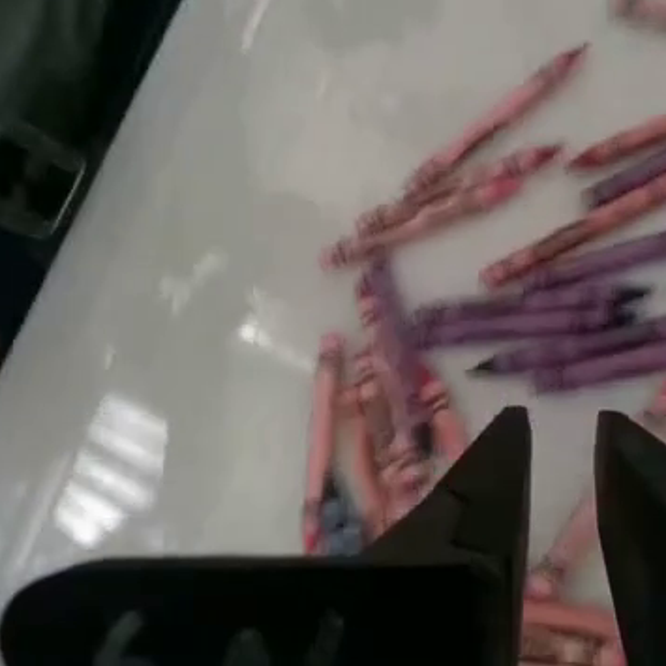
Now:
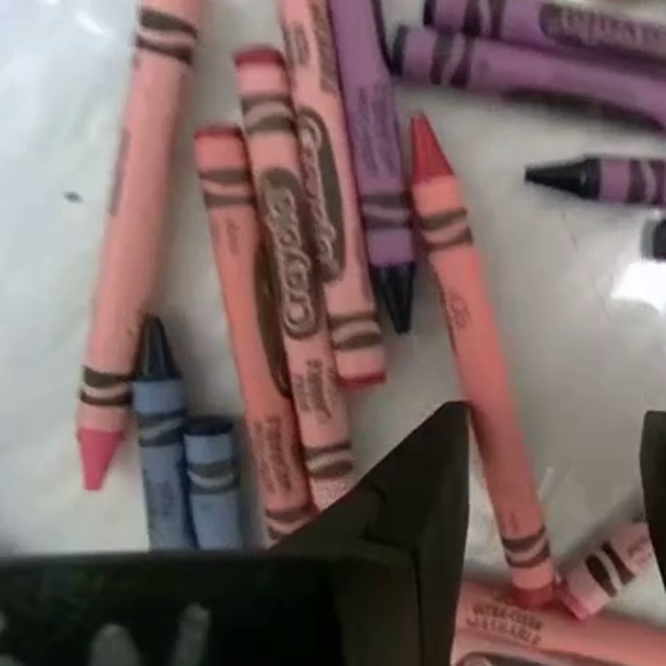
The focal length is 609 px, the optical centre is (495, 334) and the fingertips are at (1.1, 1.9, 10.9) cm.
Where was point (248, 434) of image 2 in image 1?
[365, 520]
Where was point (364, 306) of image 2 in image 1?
[408, 445]
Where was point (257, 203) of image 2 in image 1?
[364, 413]
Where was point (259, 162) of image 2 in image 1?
[363, 396]
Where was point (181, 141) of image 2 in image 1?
[336, 397]
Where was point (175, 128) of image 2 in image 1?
[332, 392]
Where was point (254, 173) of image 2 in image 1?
[361, 402]
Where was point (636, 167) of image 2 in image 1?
[512, 354]
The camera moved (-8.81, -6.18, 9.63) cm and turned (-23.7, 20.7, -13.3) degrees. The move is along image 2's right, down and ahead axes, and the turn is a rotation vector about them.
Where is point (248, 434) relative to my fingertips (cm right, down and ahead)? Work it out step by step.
Match in image 1: (365, 520)
Lens distortion: small
With the camera's turn undone = (365, 520) rotated by (23.7, -20.7, 13.3) degrees = (95, 203)
Shift in y = 203 − 434 = -231 px
Pixels from centre = 203 − 334 = -131 px
Depth = (focal length × move down − pixels from centre × move ahead) / shift = (609 × (-6.18) − (-131) × 9.63) / (-231) = (-3763.62 − (-1261.53)) / (-231) = -2502.09 / (-231) = 10.8 cm
Right of the camera = (x − centre x) × depth / focal length = (248 − 495) × 10.8 / 609 = -4.4 cm
Down from the camera = (y − centre y) × depth / focal length = (434 − 334) × 10.8 / 609 = 1.8 cm
Offset = (right, down, depth) − fingertips = (-4.4, 1.8, 10.8) − (1.1, 1.9, 10.9) = (-5.5, -0.1, -0.1) cm
Is that point where the fingertips would close? no
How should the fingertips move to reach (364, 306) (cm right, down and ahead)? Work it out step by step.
Match in image 1: (408, 445)
Lens distortion: small
With the camera's turn undone = (408, 445) rotated by (23.7, -20.7, 13.3) degrees = (158, 130)
Shift in x = 158 − 364 = -206 px
Pixels from centre = 158 − 495 = -337 px
Depth = (focal length × move right − pixels from centre × move ahead) / shift = (609 × (-8.81) − (-337) × 9.63) / (-206) = (-5365.29 − (-3245.31)) / (-206) = -2119.98 / (-206) = 10.3 cm
Right of the camera = (x − centre x) × depth / focal length = (364 − 495) × 10.3 / 609 = -2.2 cm
Down from the camera = (y − centre y) × depth / focal length = (306 − 334) × 10.3 / 609 = -0.5 cm
Offset = (right, down, depth) − fingertips = (-2.2, -0.5, 10.3) − (1.1, 1.9, 10.9) = (-3.3, -2.4, -0.6) cm
Is that point where the fingertips would close? no
